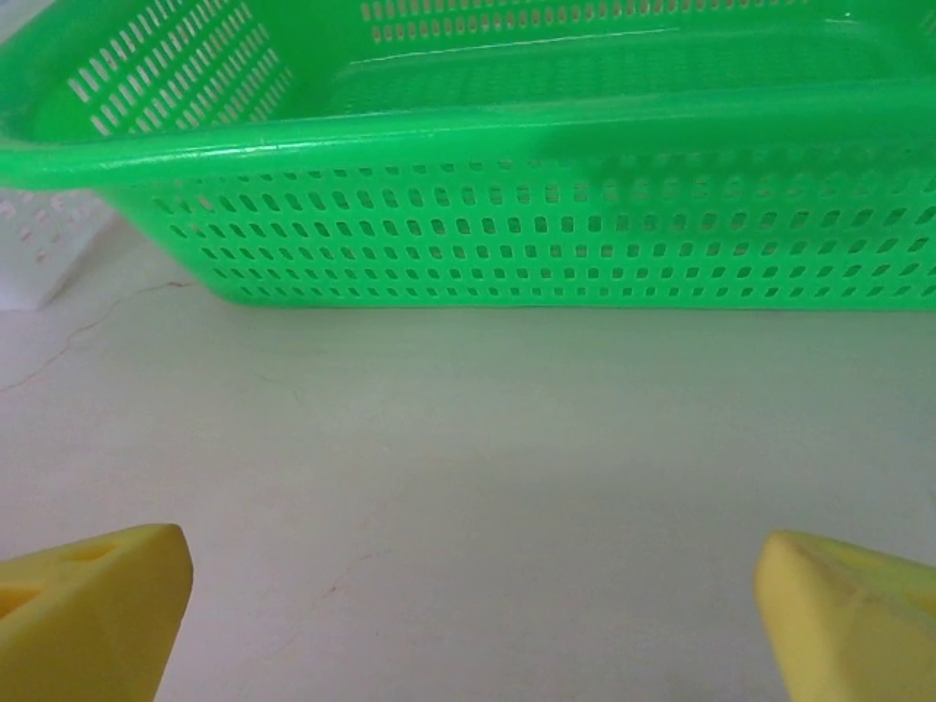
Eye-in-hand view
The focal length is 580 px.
lateral correction for the white perforated plastic basket at <47, 227> (centimeters; positive means right): -18.1
the green basket at <326, 152> L/R: left
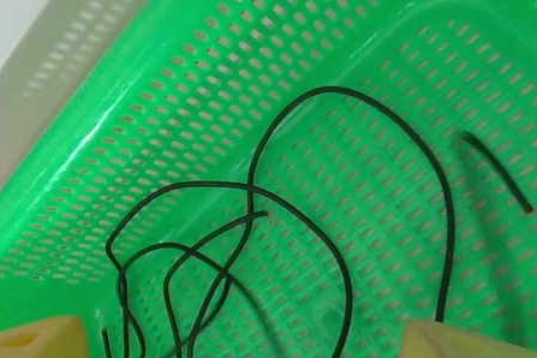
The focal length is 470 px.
lateral correction for the green basket at <461, 4> (centimeters; count right as positive): +9.9
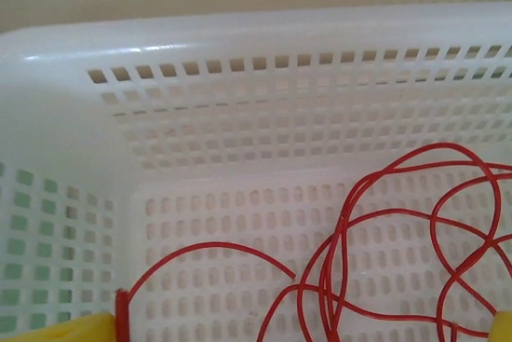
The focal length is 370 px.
lateral correction for the white perforated plastic basket at <155, 136> (centimeters; positive means right): -8.3
